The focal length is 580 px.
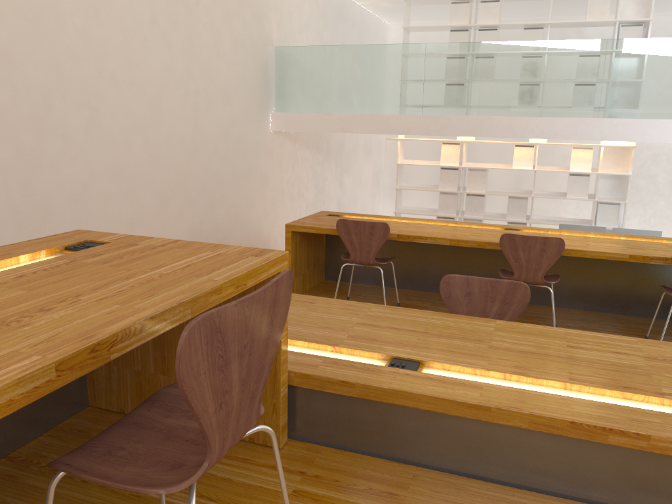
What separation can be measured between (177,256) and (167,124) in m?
3.92

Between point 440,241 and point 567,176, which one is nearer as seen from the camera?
point 440,241

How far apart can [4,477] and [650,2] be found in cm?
763

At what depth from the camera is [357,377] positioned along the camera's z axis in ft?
5.71

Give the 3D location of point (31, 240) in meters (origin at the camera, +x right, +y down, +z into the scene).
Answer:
(-0.91, -0.03, 1.73)

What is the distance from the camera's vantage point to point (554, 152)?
432 inches

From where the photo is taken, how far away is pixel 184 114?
539cm

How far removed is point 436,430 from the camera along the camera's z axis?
1.67 meters

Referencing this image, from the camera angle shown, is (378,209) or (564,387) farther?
(378,209)

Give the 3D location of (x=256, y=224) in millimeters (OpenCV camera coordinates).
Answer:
(-954, -326, 6962)

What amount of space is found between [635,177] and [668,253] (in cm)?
789

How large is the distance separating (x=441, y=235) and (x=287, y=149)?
13.2ft

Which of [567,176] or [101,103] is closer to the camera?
[101,103]

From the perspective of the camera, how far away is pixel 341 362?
1847 millimetres

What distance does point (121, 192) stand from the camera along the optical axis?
4696 mm

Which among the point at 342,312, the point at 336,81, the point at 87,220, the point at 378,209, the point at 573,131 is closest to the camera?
the point at 342,312

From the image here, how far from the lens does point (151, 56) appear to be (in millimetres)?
4885

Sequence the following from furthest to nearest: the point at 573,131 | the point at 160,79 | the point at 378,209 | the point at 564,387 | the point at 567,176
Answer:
the point at 378,209 > the point at 567,176 > the point at 573,131 > the point at 160,79 > the point at 564,387

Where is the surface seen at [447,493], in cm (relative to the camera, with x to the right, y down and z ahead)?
(30, 65, 158)

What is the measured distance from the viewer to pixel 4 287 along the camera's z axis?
1.25 meters

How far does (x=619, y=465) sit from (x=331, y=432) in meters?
0.80

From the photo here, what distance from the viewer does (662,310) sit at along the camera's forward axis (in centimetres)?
424

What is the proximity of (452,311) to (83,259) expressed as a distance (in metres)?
1.63
